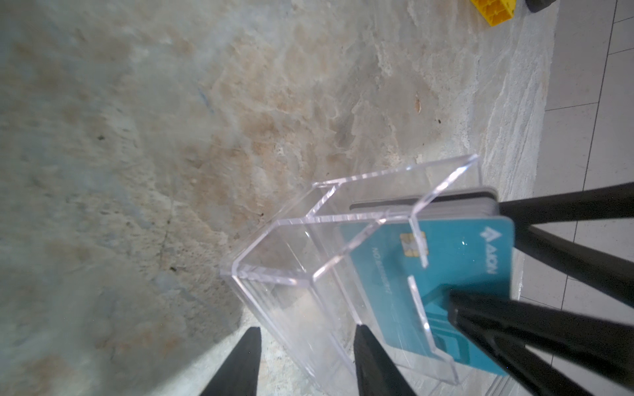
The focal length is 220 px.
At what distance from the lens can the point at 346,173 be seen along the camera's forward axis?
0.12 m

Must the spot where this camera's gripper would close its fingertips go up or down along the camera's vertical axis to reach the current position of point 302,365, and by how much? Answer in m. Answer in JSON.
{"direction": "down", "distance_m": 0.030}

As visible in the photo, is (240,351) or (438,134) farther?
(438,134)

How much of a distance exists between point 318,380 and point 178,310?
9.3 centimetres

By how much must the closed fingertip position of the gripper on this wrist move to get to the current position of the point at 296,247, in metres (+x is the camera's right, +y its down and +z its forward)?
(-0.006, -0.033, 0.014)

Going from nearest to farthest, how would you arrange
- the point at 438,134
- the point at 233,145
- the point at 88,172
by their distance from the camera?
the point at 88,172, the point at 233,145, the point at 438,134

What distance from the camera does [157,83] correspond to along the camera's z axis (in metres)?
0.07

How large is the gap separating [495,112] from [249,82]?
0.864 ft

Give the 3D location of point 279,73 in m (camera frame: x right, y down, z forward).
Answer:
(-0.012, -0.055, 0.095)

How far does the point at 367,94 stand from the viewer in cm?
12.6

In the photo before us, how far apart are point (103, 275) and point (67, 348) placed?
0.075 ft

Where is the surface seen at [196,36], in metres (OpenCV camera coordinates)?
(-0.039, -0.056, 0.077)

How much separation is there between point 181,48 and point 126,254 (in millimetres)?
68

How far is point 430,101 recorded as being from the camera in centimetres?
16.1

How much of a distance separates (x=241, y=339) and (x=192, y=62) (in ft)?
0.32

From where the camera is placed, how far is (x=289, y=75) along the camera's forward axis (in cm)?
9.8

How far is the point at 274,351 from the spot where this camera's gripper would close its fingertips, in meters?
0.03

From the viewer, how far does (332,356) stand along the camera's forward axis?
133mm

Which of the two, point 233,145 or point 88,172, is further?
point 233,145

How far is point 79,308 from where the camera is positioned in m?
0.07

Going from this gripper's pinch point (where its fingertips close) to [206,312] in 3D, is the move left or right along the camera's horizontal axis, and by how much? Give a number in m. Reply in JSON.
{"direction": "left", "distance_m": 0.041}

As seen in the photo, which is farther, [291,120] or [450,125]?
[450,125]

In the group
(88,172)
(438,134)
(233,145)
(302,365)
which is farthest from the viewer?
(438,134)

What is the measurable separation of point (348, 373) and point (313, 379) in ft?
0.09

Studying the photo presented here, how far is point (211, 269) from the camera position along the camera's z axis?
89 mm

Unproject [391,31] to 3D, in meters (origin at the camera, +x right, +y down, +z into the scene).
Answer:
(0.050, -0.098, 0.130)

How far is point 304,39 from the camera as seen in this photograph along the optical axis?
0.10 m
